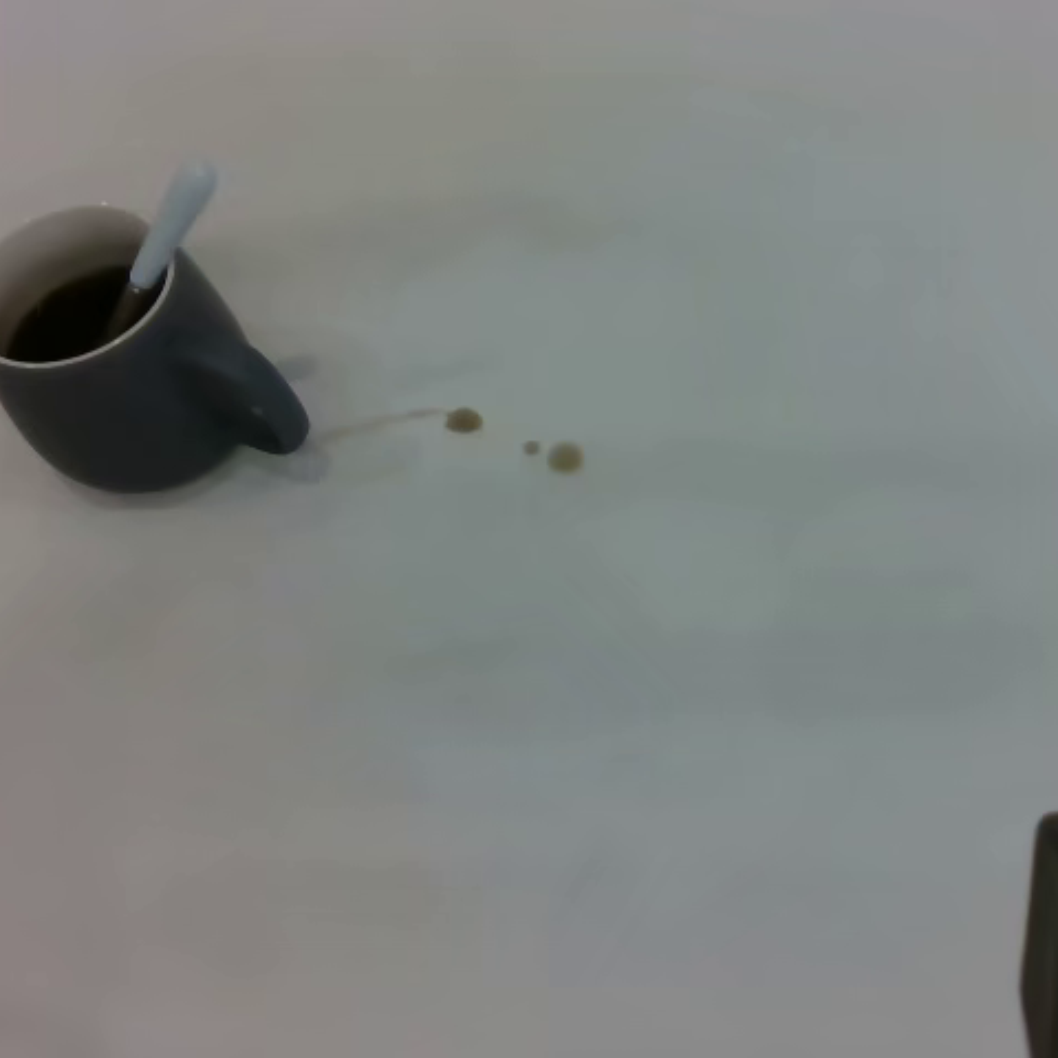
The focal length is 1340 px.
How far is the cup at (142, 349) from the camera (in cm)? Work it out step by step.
Physical span ≈ 9.3 cm
Opposite edges: (26, 439), (215, 294)
Span in the image = √((215 − 26)² + (439 − 294)²) = 238 px
Distance = focal length × physical span / span in the image = 1340 × 9.3 / 238 = 52.4 cm
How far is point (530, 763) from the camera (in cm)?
49.9
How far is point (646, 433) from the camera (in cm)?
57.3
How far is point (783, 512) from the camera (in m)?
0.552
